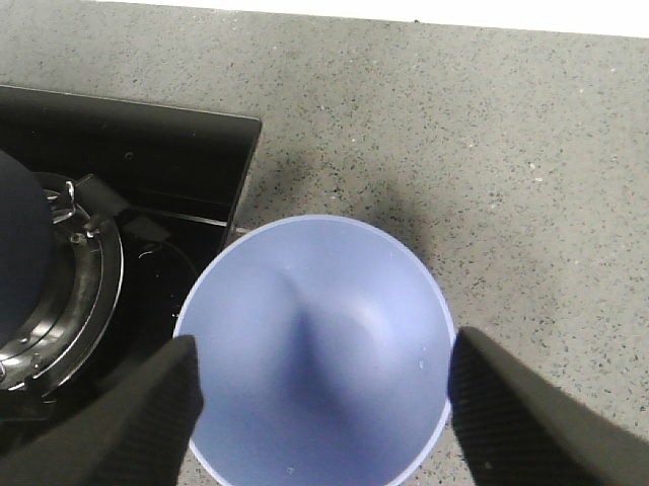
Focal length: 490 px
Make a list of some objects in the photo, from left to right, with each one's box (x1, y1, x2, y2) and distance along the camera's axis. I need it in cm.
- black gas stove: [0, 86, 261, 455]; 38.4 cm
- black pot: [0, 152, 54, 346]; 28.4 cm

